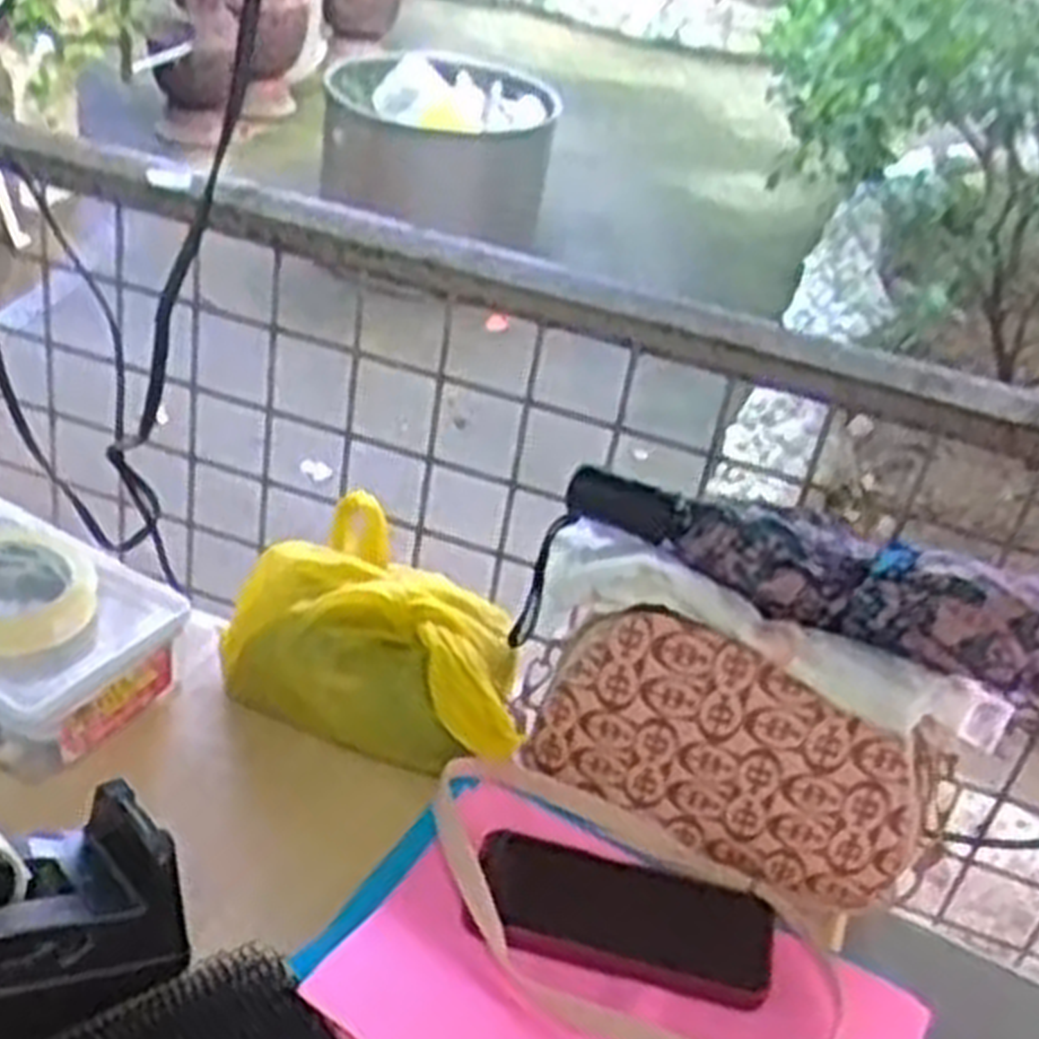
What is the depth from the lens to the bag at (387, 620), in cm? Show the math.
Edges: (220, 658), (516, 658)
Actual span across the view ≈ 18.1 cm
Span in the image = 516 − 220 = 296 px
Focal length ≈ 1410 px
Distance from the camera = focal length × actual span ÷ span in the image = 1410 × 18.1 ÷ 296 = 86.2 cm
